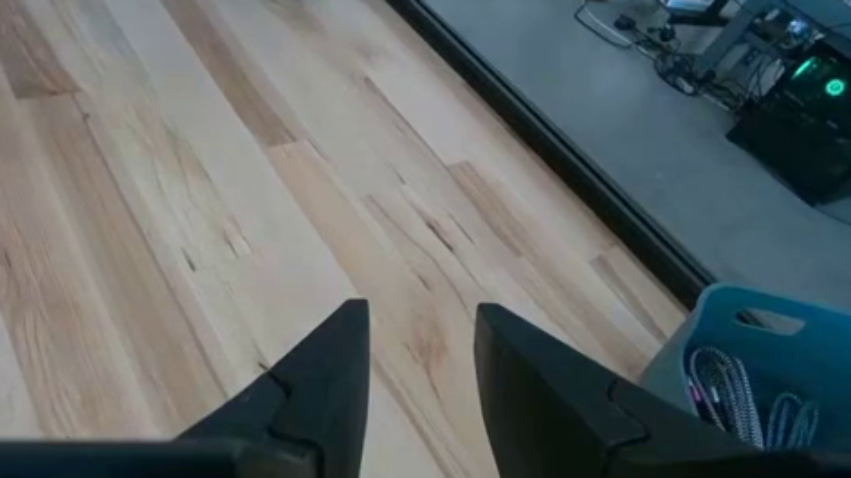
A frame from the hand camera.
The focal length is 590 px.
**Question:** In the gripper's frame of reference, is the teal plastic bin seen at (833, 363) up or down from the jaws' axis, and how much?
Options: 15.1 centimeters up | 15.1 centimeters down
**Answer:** 15.1 centimeters down

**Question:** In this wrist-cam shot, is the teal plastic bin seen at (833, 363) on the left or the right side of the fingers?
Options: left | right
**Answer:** right

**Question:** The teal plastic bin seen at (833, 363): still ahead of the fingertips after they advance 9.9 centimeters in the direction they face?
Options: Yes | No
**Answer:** Yes

